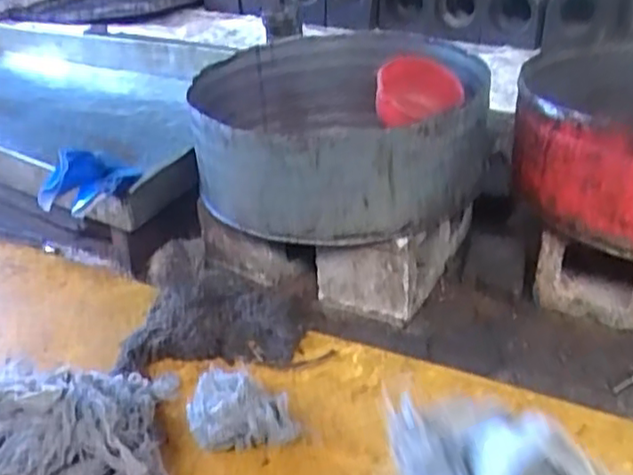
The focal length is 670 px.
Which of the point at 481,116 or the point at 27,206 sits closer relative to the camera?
the point at 481,116

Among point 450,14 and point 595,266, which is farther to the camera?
point 450,14

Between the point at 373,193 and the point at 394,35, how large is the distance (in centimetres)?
56.0

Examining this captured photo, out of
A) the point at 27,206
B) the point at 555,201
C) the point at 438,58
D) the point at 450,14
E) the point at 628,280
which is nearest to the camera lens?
the point at 555,201

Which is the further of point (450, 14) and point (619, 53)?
point (450, 14)

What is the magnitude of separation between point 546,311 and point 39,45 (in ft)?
6.466

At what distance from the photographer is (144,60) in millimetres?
1950

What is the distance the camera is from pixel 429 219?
1.124 metres

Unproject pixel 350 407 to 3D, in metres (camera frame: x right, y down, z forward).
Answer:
(0.052, 0.263, 1.036)

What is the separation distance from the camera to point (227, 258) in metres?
1.326

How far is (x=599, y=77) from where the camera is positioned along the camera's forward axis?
133.6 cm

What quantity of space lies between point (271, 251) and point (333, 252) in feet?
0.432

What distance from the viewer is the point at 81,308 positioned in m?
1.334

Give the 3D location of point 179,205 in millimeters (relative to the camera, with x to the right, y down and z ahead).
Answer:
(-272, -64, 1326)

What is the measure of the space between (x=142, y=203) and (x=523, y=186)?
0.700 m

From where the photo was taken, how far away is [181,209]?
4.375ft

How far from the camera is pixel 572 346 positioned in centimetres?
111.8

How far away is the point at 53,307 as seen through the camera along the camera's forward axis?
1.366 m

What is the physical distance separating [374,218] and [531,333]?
1.111 ft

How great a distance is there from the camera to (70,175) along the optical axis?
128.3 cm

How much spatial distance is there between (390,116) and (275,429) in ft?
2.013

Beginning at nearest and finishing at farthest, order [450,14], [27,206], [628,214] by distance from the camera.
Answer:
[628,214], [27,206], [450,14]

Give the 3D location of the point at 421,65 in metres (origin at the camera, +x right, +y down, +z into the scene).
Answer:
(0.213, -0.349, 1.356)
